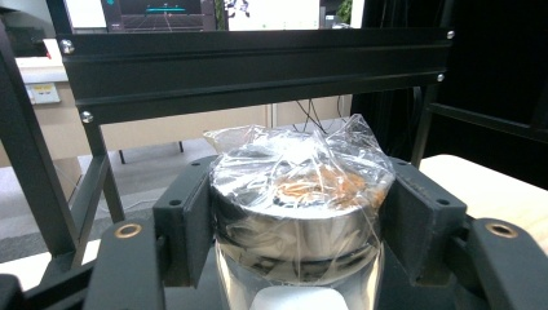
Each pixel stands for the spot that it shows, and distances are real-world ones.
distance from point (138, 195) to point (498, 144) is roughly 1.727 m
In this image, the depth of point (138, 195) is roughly 1.617 m.
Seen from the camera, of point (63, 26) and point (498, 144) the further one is point (498, 144).
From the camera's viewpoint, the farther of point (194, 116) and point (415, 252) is point (194, 116).
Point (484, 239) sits 0.059 m from the camera.
